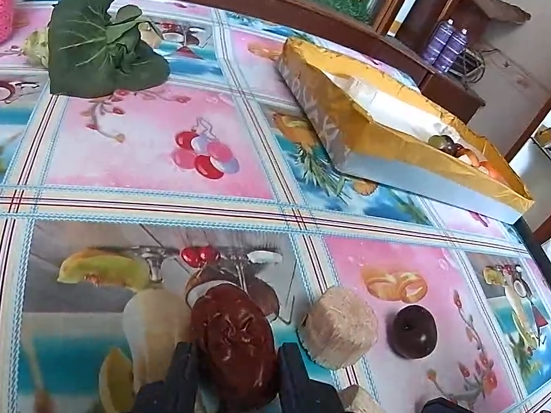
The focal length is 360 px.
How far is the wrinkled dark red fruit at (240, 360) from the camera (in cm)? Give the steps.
Physical size: about 4.3 cm
Edge pixels: (216, 287), (255, 407)
Size in the image = sqrt((255 - 216)^2 + (407 - 287)^2) = 126 px
Distance from the camera = focal length * physical size / size in the image = 360 * 4.3 / 126 = 12.3 cm
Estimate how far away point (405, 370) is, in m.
0.161
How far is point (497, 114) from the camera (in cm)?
120.3
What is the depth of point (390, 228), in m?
0.231
